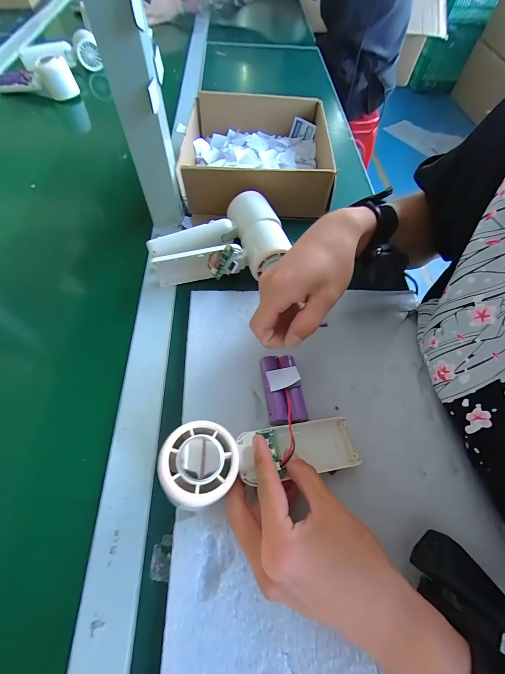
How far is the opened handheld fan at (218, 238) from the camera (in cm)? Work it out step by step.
Edge pixels: (160, 284), (281, 222)
True span ≈ 16.7 cm
Apparent span = sqrt((281 - 160)^2 + (284 - 222)^2) = 136 px
Focal length ≈ 290 px
Depth = focal length * true span / apparent span = 290 * 16.7 / 136 = 35.6 cm
